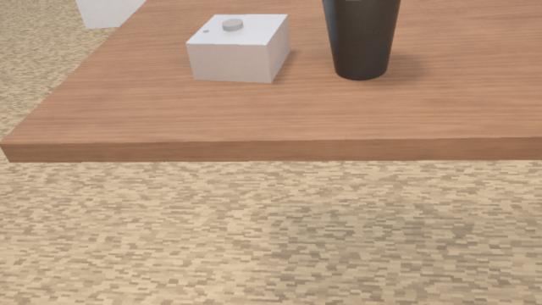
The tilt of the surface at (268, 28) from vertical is 90 degrees.
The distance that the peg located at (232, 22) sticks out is 0.007 m.
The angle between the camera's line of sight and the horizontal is 37 degrees.
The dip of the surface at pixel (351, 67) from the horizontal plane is 82 degrees.
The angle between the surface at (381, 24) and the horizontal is 82 degrees.
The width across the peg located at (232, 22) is 0.026 m.
